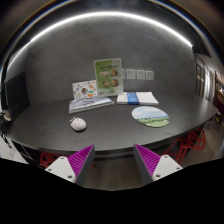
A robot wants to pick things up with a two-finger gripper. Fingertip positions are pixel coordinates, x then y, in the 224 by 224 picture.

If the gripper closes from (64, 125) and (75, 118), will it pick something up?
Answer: No

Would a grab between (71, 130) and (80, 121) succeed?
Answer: Yes

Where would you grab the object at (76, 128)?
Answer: [[70, 126], [87, 125]]

